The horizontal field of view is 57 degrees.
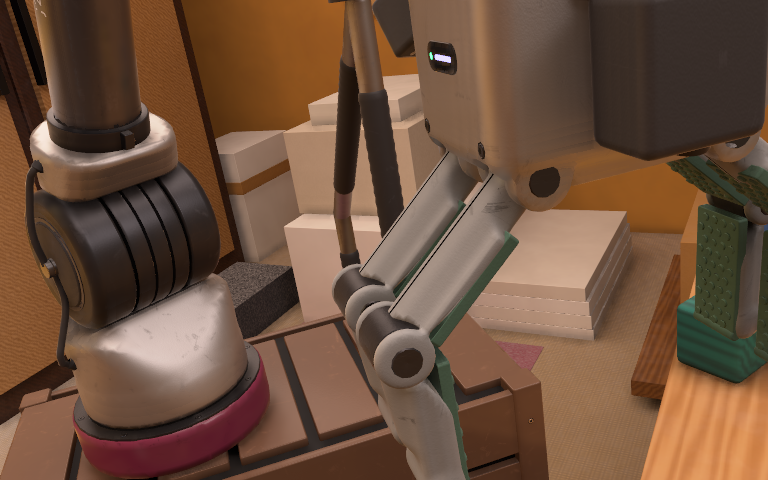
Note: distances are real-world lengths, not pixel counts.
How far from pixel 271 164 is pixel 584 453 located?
2.184m

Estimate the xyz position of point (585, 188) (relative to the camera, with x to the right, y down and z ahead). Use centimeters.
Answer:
(89.0, -22.7, 309.8)

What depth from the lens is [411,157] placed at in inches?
93.40

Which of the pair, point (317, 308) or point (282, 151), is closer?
point (317, 308)

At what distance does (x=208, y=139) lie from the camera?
318.2 cm

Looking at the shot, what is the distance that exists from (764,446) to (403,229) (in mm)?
650

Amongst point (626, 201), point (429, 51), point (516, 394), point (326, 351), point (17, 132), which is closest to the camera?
point (429, 51)

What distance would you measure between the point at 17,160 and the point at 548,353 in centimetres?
187.9

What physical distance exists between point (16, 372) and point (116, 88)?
221.3 centimetres

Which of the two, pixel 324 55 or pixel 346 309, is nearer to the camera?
pixel 346 309

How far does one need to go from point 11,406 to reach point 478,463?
2.255m

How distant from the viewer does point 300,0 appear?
340.5 centimetres

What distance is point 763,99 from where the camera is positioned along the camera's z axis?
0.153m

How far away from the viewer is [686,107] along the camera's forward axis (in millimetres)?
148

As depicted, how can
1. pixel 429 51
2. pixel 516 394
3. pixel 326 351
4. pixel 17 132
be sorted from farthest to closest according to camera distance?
pixel 17 132 > pixel 326 351 > pixel 516 394 > pixel 429 51

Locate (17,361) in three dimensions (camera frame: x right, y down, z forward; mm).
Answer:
(-1251, 415, 2394)

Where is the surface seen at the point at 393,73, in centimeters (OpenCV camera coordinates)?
(4.5, -78.9, 332.2)

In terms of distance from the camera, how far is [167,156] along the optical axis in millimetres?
581

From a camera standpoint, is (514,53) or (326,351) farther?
(326,351)

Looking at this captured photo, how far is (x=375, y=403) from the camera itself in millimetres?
662

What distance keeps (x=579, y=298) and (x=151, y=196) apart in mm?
1893

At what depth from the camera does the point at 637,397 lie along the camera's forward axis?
1993 millimetres

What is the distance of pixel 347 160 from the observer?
44.34 inches
